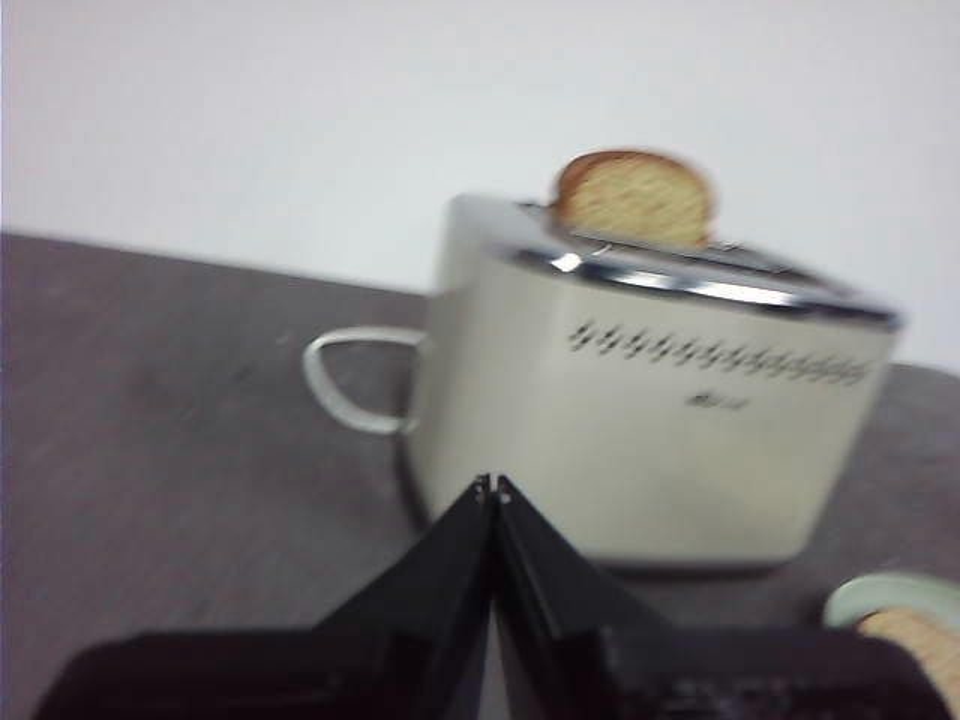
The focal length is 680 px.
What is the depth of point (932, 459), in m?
0.683
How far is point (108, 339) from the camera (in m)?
0.524
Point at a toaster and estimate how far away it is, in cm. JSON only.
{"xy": [675, 398], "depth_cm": 33.2}
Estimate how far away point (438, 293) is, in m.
0.383
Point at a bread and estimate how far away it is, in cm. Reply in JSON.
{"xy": [624, 194], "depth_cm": 39.9}
